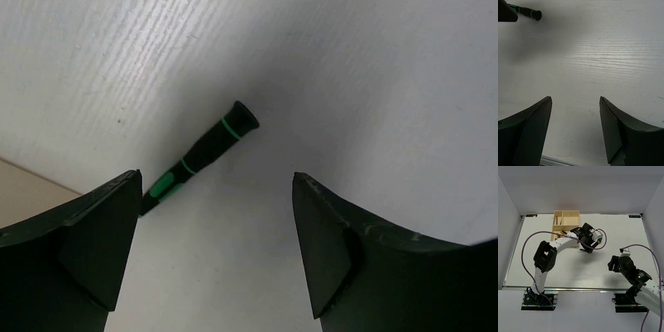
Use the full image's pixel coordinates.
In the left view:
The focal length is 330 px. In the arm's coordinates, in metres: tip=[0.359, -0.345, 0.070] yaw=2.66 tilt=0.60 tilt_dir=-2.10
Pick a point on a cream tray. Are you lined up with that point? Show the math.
Cream tray: at (10, 180)
Spot straight below the gripper: (215, 150)
Offset right in the image ≈ -0.130 m
Offset up in the image ≈ -0.022 m
Image right, in the arm's axes = (cos(yaw), sin(yaw)) = (cos(2.66), sin(2.66)) = (-0.886, 0.463)
Image up, in the arm's axes = (-sin(yaw), cos(yaw)) = (-0.463, -0.886)
Move = offset right × image right + offset up × image up = -0.130 × (-0.886, 0.463) + (-0.022) × (-0.463, -0.886) = (0.125, -0.041) m
New position = tip + move = (0.359, -0.345) + (0.125, -0.041) = (0.484, -0.386) m
Length of the move = √(0.125² + (-0.041)²) = 0.132 m
Lined up (within 0.02 m)? 0.132 ≥ 0.02, so no
